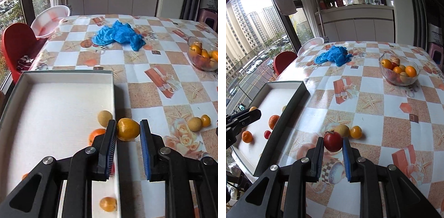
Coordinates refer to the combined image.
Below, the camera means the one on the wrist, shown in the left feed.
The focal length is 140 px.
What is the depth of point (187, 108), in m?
0.27
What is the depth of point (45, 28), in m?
1.05
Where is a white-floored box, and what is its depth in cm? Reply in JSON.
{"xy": [59, 105], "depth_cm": 24.3}
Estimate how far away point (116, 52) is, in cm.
37.9
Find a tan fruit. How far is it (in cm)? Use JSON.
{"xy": [104, 118], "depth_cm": 21.6}
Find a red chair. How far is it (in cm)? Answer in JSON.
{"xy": [16, 46], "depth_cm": 64.0}
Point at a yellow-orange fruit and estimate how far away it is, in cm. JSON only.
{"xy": [128, 129], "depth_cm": 10.9}
